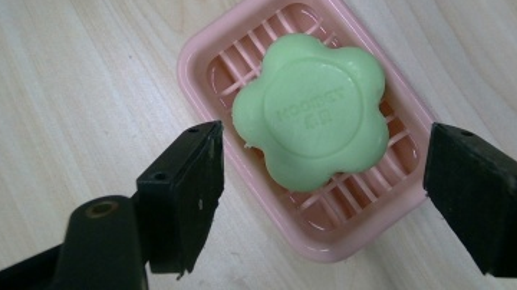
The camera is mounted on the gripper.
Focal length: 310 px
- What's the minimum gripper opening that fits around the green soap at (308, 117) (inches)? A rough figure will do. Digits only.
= 2
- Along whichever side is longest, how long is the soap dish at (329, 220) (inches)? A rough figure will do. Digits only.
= 5
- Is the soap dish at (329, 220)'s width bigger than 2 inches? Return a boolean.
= true
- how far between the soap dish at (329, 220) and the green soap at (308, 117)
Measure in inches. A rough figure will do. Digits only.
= 2
